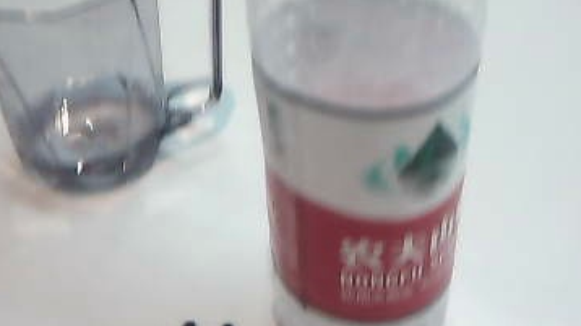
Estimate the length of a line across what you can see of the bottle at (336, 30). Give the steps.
Actual span ≈ 5.8 cm
Edges: (250, 30), (481, 30)
Span in pixels = 481 − 250 = 231 px
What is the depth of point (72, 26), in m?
0.280
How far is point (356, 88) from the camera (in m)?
0.181
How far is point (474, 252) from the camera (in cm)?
30.4
